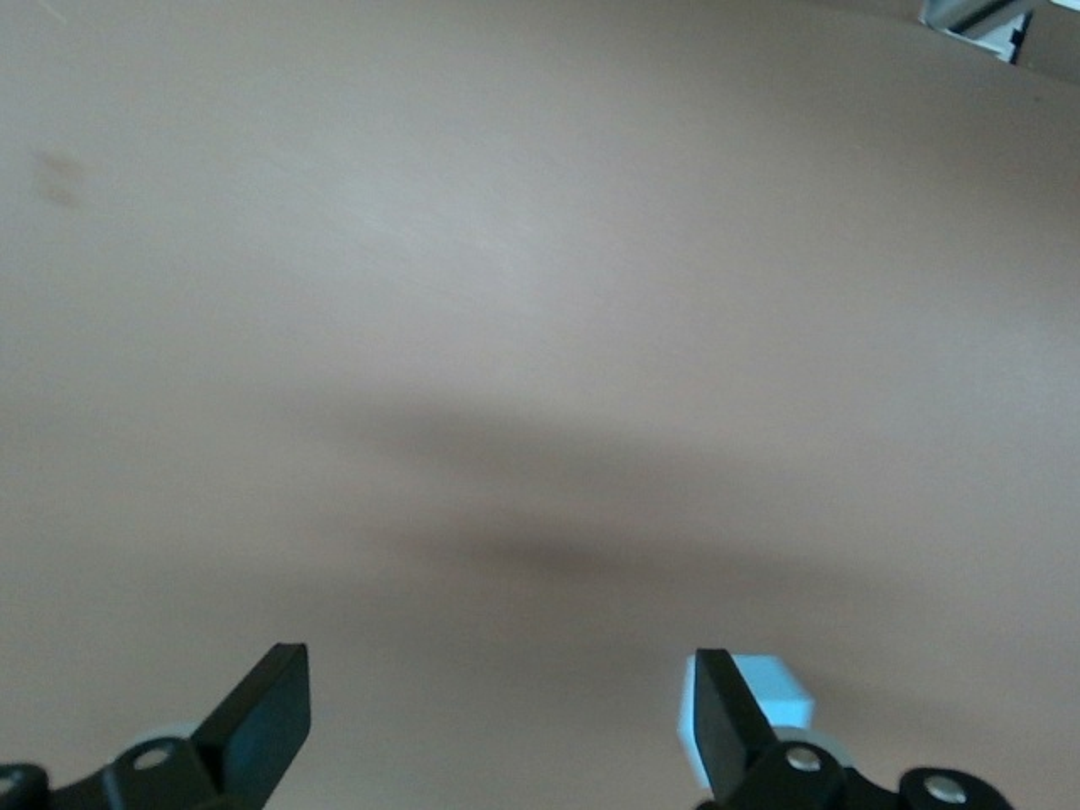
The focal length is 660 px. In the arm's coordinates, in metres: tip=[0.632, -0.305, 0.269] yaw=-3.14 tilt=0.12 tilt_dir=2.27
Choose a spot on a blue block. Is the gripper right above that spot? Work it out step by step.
Blue block: at (785, 704)
Where the gripper would land: (498, 435)
Error right in the picture ≈ 0.185 m
Error up in the picture ≈ -0.181 m
Picture right, in the arm's axes = (cos(yaw), sin(yaw)) = (cos(-3.14), sin(-3.14)) = (-1.000, -0.002)
Picture up, in the arm's axes = (-sin(yaw), cos(yaw)) = (0.002, -1.000)
Move = error right * picture right + error up * picture up = 0.185 * (-1.000, -0.002) + (-0.181) * (0.002, -1.000) = (-0.185, 0.181) m
Target = tip + move = (0.632, -0.305) + (-0.185, 0.181) = (0.447, -0.124) m
Distance to move = sqrt((-0.185)^2 + 0.181^2) = 0.259 m
Lined up (within 0.02 m)? 0.259 >= 0.02, so no
